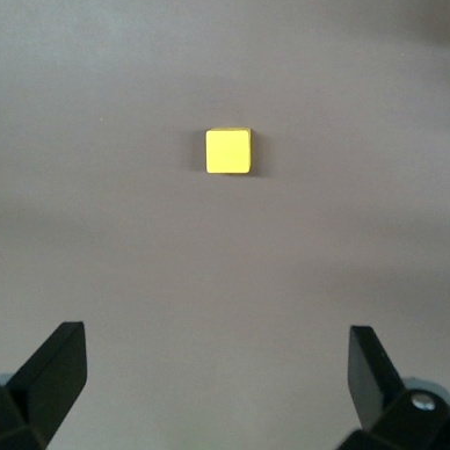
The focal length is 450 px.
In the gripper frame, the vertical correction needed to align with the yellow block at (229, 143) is 5.3 centimetres up.
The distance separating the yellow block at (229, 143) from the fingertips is 37.5 centimetres.
